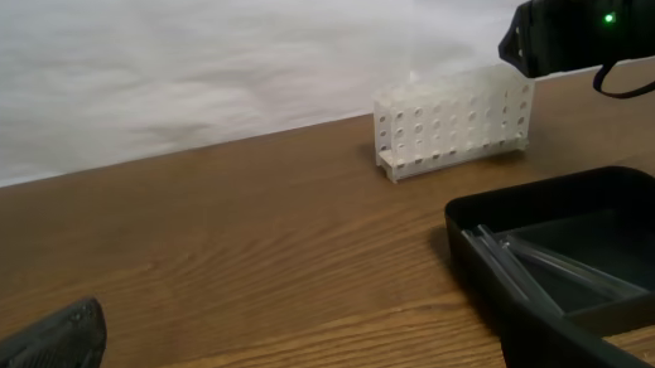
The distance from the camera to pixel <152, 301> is 35 cm.
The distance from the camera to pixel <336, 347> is 30 cm.
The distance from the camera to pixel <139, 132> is 59 cm.
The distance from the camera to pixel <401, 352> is 29 cm.
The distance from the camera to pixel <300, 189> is 49 cm.
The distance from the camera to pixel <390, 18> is 60 cm.
